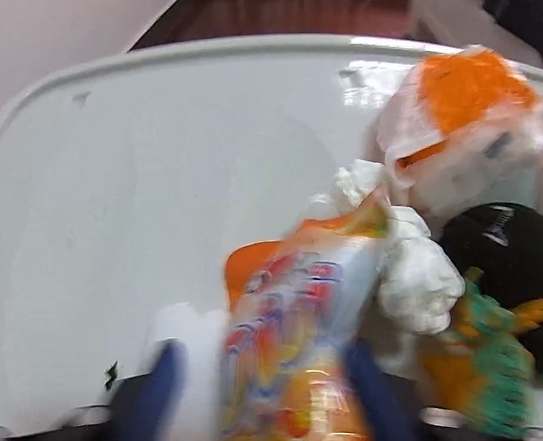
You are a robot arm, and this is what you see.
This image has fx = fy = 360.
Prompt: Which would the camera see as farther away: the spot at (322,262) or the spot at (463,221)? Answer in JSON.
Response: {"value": "spot at (463,221)"}

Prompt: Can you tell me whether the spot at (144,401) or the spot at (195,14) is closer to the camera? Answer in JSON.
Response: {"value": "spot at (144,401)"}

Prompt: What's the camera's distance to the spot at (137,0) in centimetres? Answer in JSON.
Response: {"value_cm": 100.1}

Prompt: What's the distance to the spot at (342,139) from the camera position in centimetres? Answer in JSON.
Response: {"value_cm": 22.8}

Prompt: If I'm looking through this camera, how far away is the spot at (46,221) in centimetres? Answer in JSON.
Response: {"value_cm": 19.1}

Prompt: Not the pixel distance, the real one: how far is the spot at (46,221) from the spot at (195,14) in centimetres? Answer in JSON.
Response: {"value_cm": 160.8}

